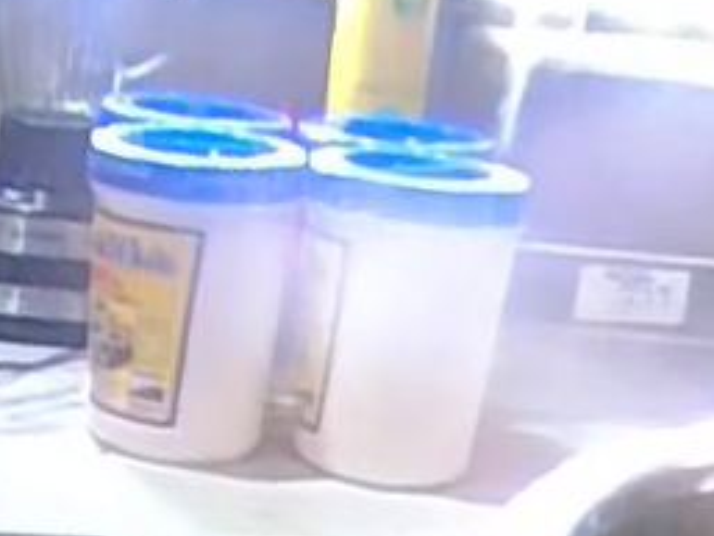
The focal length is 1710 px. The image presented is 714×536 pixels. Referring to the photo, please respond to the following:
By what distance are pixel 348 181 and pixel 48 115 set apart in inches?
13.29

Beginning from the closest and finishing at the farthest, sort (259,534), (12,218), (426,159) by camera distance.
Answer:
(259,534)
(426,159)
(12,218)

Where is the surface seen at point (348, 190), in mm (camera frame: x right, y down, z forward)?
(-6, -59, 1304)

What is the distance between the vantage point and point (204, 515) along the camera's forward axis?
49.03 inches

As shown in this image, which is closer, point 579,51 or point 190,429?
point 190,429

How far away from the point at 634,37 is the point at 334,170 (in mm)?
462

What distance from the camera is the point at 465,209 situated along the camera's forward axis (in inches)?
52.74

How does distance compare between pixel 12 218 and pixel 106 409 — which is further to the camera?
pixel 12 218

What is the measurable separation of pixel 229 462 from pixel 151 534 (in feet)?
0.380

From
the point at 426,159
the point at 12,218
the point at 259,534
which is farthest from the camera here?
the point at 12,218

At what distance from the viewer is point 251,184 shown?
1258mm

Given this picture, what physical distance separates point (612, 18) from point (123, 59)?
46.0 cm

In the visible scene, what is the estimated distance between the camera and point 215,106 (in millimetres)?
1385

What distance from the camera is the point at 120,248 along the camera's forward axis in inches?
49.31

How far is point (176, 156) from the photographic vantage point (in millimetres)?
1266

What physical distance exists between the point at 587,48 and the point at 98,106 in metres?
0.485

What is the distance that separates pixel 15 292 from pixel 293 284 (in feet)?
1.095

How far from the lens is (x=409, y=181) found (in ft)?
4.406

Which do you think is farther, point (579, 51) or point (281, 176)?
point (579, 51)

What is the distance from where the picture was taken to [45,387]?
1.434m

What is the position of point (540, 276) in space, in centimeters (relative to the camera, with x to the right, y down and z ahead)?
(17.3, 0.8, 164.4)

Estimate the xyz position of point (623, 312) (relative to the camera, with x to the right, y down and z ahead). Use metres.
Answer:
(0.257, 0.043, 1.689)

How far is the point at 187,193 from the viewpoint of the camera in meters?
1.275
